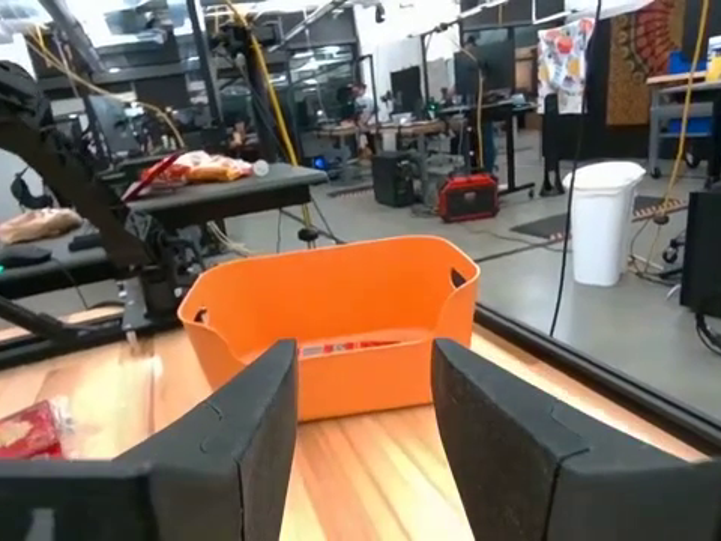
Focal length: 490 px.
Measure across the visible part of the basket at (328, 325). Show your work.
True span ≈ 25.4 cm
Edge pixels: (194, 351), (474, 312)
Apparent span = sqrt((474 - 194)^2 + (351 - 312)^2) = 283 px
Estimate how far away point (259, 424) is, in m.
0.07
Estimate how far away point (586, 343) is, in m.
2.09
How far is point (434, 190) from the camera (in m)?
4.75
